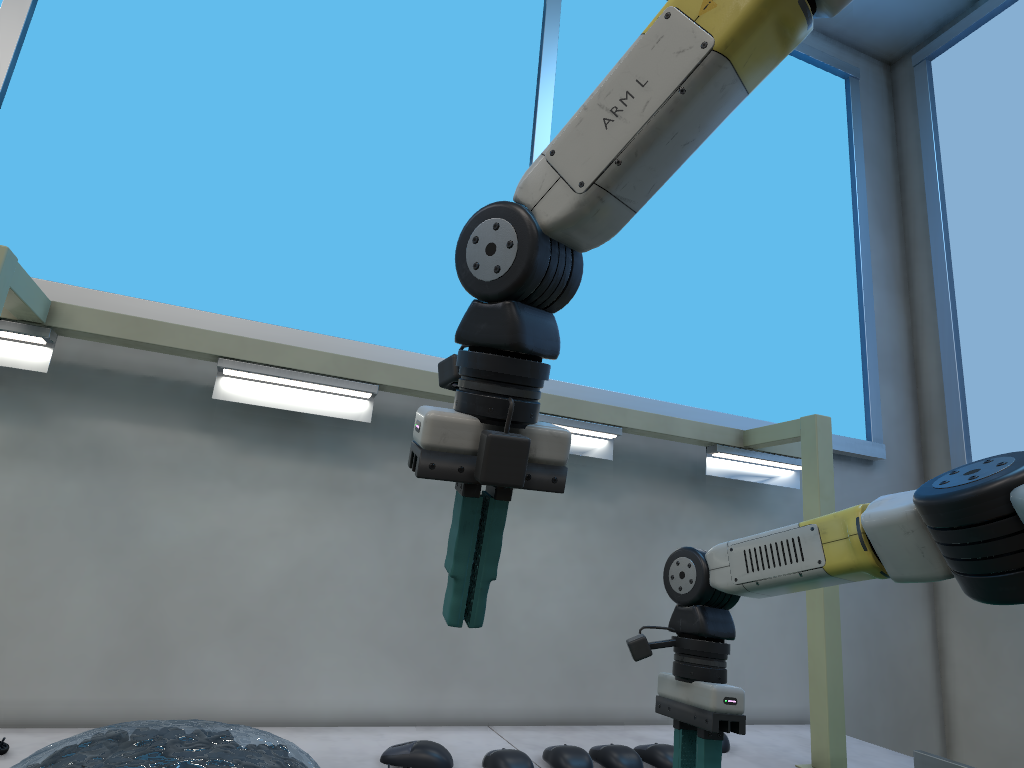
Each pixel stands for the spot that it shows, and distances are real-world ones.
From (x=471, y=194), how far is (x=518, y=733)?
106.8 cm

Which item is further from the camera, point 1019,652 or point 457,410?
point 1019,652

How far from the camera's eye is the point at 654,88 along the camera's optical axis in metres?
0.396

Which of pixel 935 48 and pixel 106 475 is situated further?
pixel 935 48

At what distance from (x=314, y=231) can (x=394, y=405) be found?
0.371m

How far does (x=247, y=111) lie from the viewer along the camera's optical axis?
125.2 centimetres

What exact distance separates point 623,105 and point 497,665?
1.076 metres

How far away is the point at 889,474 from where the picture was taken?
66.97 inches

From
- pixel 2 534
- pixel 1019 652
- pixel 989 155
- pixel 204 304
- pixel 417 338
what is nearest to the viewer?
pixel 2 534

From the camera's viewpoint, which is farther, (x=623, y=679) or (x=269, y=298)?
(x=623, y=679)

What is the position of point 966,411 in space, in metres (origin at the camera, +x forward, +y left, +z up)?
(1.656, -1.167, -0.071)

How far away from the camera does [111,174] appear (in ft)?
3.726

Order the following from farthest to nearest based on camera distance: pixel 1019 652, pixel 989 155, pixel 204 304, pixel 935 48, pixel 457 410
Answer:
pixel 935 48 → pixel 989 155 → pixel 1019 652 → pixel 204 304 → pixel 457 410

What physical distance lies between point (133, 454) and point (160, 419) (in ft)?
0.227

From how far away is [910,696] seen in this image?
1566mm

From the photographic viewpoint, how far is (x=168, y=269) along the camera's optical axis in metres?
1.137

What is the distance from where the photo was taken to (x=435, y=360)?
126.1 cm

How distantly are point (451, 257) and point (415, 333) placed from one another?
188 millimetres

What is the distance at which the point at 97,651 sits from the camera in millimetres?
992

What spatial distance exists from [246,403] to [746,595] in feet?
2.659

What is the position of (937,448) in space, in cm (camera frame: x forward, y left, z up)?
(172.6, -113.9, -17.3)

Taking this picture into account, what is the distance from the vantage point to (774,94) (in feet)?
6.034

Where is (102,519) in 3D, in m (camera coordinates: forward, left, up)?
(1.031, 0.654, -0.217)
